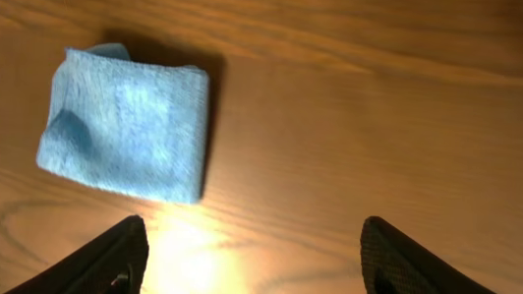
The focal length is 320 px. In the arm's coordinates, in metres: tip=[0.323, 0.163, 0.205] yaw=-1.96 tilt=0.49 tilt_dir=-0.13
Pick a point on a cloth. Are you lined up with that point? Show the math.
Cloth: at (122, 144)
Going straight down, the gripper lands at: (281, 169)
Offset right in the picture ~ -0.152 m
Offset up in the picture ~ 0.024 m
Picture right, in the arm's axes = (cos(yaw), sin(yaw)) = (cos(-1.96), sin(-1.96)) = (-0.379, -0.925)
Picture up, in the arm's axes = (-sin(yaw), cos(yaw)) = (0.925, -0.379)
Move = offset right * picture right + offset up * picture up = -0.152 * (-0.379, -0.925) + 0.024 * (0.925, -0.379) = (0.080, 0.132) m
New position = tip + move = (0.323, 0.163) + (0.080, 0.132) = (0.403, 0.295) m
Distance to move = sqrt(0.080**2 + 0.132**2) = 0.154 m
Lined up (within 0.02 m)? 0.154 >= 0.02, so no
